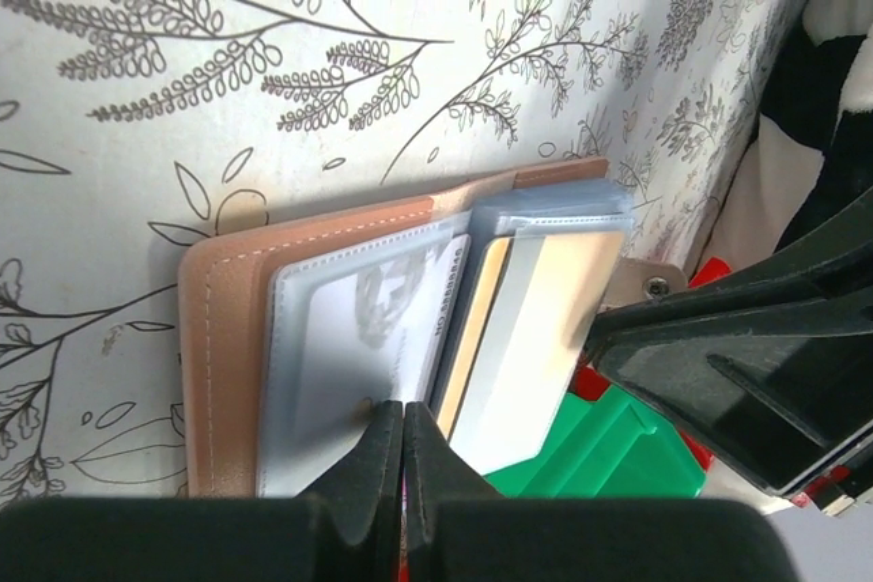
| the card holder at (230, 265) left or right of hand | left |
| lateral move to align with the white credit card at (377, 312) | left by 0.6 centimetres |
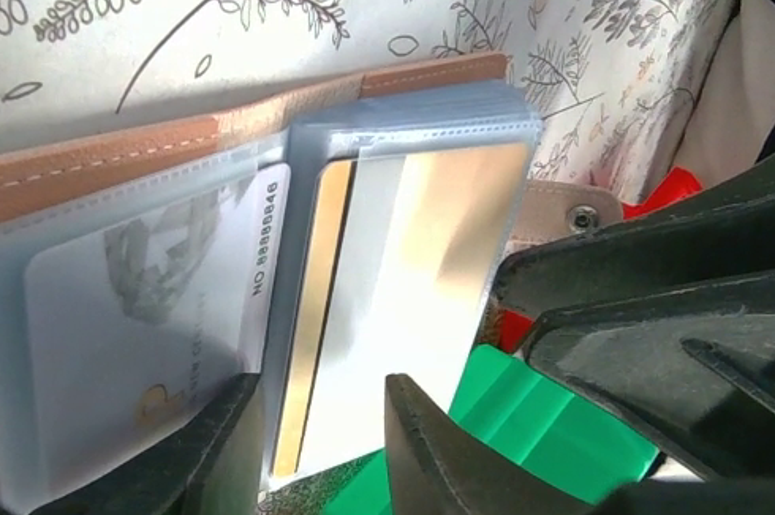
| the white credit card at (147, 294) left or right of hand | left |
